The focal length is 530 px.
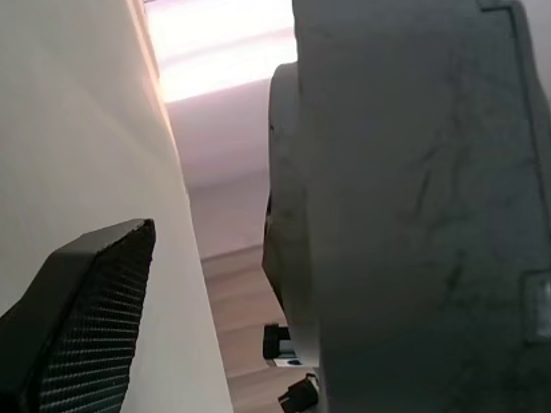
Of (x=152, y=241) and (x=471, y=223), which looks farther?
(x=152, y=241)

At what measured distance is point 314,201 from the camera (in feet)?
0.245

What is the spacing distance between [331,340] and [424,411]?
0.019 metres

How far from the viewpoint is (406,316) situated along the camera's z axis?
73mm

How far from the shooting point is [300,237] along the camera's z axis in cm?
7.8

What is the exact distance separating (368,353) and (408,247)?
0.053 ft

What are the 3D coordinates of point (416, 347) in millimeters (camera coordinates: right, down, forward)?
(20, 20, 74)

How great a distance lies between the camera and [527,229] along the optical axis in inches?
2.74

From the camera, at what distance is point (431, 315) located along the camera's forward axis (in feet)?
0.240

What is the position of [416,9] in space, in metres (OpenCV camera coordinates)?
(0.021, -0.029, 0.077)

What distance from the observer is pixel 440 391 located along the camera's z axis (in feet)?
0.251

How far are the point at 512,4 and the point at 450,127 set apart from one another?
2.1 centimetres

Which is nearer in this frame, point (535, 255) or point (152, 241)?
point (535, 255)

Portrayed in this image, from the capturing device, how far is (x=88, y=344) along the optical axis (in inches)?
2.89

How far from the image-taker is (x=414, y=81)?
0.075 meters

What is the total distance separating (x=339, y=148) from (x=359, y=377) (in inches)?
1.32

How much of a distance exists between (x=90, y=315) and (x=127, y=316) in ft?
0.058

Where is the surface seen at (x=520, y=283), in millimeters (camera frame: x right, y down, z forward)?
(33, 10, 71)

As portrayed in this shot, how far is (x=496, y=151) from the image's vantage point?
0.071 m
